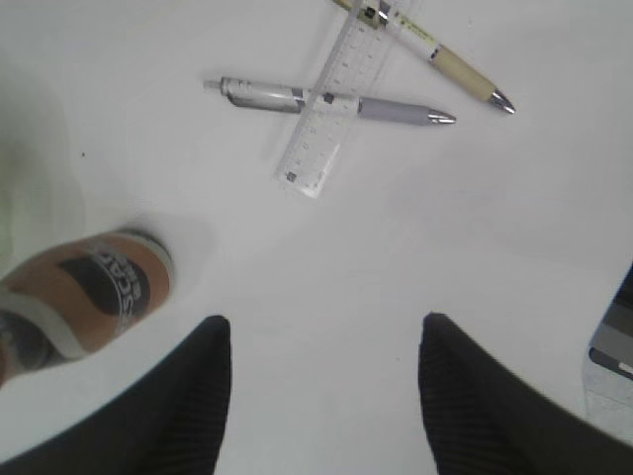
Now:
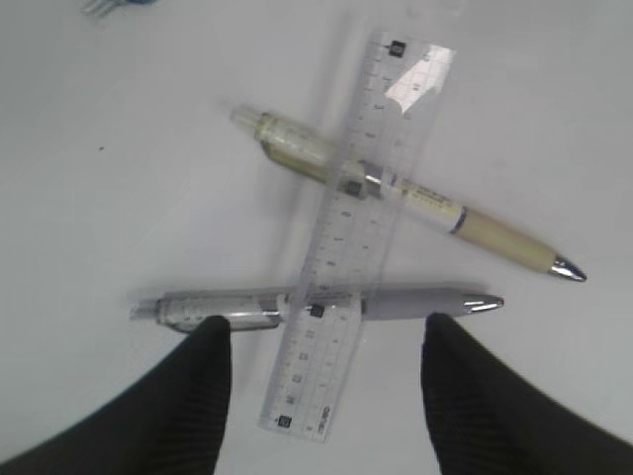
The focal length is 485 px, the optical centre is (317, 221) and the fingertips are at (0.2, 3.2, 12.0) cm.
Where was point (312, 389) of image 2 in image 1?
[314, 156]
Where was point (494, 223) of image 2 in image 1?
[458, 59]
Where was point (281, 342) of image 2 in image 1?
[300, 119]
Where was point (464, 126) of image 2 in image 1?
out of view
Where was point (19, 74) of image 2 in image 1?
out of view
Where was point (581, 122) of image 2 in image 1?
out of view
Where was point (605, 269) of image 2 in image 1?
[528, 106]
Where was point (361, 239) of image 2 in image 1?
[368, 51]
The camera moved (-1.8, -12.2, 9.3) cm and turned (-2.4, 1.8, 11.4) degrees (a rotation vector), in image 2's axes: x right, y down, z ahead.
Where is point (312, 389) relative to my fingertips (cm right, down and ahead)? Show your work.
In image 1: (314, 156)
Lens distortion: small
Corrected for the turn = (314, 156) rotated by (2.4, -1.8, -11.4) degrees = (284, 139)
Shift in y = 139 - 389 = -250 px
Pixels from centre = 139 - 221 = -82 px
Depth = (focal length * move down - pixels from centre * move ahead) / shift = (485 * (-12.2) - (-82) * 9.3) / (-250) = (-5917 - (-762.6)) / (-250) = -5154.4 / (-250) = 20.6 cm
Right of the camera = (x - centre x) * depth / focal length = (312 - 317) * 20.6 / 485 = -0.2 cm
Down from the camera = (y - centre y) * depth / focal length = (389 - 221) * 20.6 / 485 = 7.1 cm
Offset = (right, down, depth) - fingertips = (-0.2, 7.1, 20.6) - (0.2, 3.2, 12.0) = (-0.4, 3.9, 8.6) cm
If I closed now, would that point be between the fingertips? no
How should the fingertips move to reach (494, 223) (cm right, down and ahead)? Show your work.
In image 1: (458, 59)
Lens distortion: small
Corrected for the turn = (458, 59) rotated by (2.4, -1.8, -11.4) degrees = (407, 14)
Shift in y = 14 - 223 = -209 px
Pixels from centre = 14 - 221 = -207 px
Depth = (focal length * move down - pixels from centre * move ahead) / shift = (485 * (-12.2) - (-207) * 9.3) / (-209) = (-5917 - (-1925.1)) / (-209) = -3991.9 / (-209) = 19.1 cm
Right of the camera = (x - centre x) * depth / focal length = (494 - 317) * 19.1 / 485 = 7.0 cm
Down from the camera = (y - centre y) * depth / focal length = (223 - 221) * 19.1 / 485 = 0.1 cm
Offset = (right, down, depth) - fingertips = (7.0, 0.1, 19.1) - (0.2, 3.2, 12.0) = (6.8, -3.1, 7.1) cm
If I closed now, would that point be between the fingertips? no
